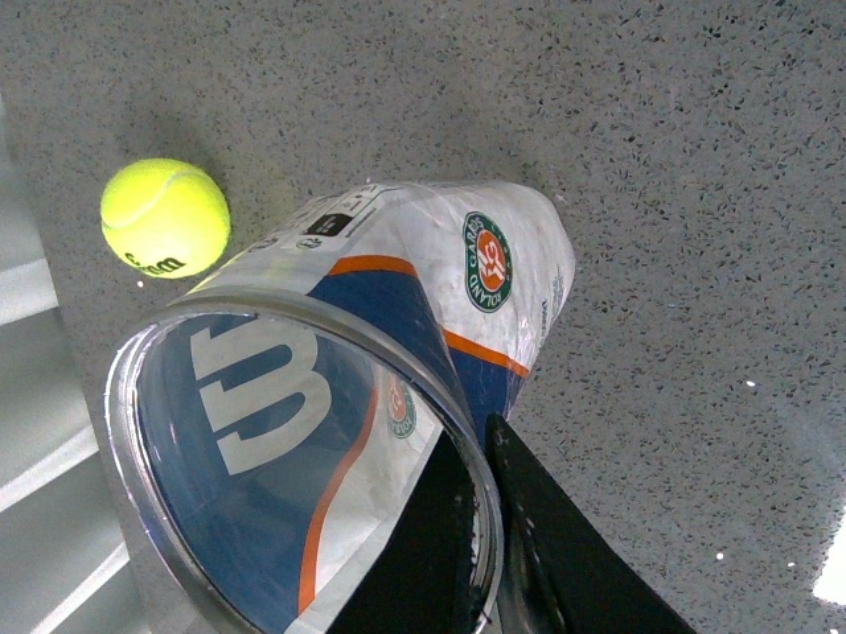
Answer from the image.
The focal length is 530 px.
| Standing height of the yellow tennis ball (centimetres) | 6.1 |
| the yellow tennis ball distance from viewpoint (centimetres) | 28.5 |
